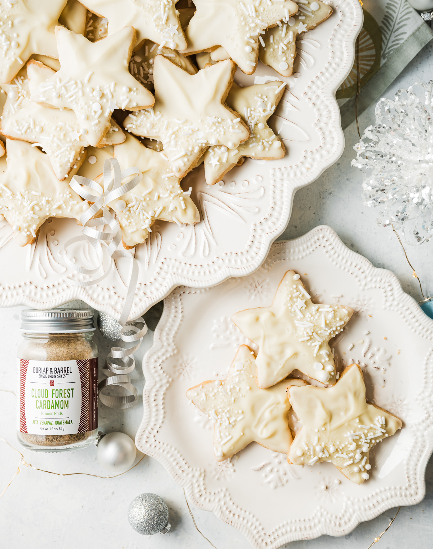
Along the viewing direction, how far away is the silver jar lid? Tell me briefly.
Approximately 368 millimeters.
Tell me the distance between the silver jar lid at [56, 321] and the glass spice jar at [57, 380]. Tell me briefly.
Best guess: 40 millimeters.
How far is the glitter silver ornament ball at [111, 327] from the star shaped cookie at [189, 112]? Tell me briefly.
roughly 161 millimeters
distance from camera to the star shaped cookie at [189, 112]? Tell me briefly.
Its depth is about 338 millimeters.
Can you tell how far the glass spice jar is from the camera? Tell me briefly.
Roughly 369 millimeters from the viewpoint.
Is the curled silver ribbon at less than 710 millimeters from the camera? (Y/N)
Y
